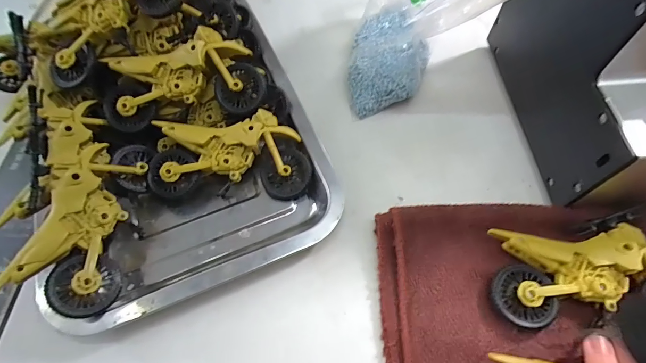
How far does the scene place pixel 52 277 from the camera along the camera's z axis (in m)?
0.199

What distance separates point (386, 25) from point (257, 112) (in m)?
0.164

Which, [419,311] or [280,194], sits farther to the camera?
[280,194]

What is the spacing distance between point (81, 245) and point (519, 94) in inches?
14.36

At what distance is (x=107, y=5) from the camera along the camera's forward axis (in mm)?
246

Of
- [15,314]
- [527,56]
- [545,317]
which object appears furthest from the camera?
[527,56]

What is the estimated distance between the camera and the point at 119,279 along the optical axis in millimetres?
221

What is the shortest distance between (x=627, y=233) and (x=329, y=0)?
0.336 metres

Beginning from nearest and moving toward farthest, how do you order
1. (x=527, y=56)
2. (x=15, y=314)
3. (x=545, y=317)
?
(x=545, y=317)
(x=15, y=314)
(x=527, y=56)

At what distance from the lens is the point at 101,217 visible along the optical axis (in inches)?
8.61

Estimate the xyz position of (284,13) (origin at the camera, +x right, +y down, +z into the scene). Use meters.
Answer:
(-0.041, -0.178, 0.358)

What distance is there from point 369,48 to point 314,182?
0.141 m

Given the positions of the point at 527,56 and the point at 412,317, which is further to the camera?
the point at 527,56

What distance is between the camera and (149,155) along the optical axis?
0.260 m

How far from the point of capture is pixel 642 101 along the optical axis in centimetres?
19.1

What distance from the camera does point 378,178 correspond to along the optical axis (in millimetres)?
261

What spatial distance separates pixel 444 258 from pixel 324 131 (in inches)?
5.23

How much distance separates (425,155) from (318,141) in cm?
8.7

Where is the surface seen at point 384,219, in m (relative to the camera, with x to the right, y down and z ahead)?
(0.043, 0.026, 0.234)

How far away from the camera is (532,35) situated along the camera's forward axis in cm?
29.0

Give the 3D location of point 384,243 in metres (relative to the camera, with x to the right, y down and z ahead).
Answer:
(0.042, 0.042, 0.228)

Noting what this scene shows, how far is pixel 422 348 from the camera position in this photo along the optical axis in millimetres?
201

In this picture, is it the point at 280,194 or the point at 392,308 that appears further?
the point at 280,194
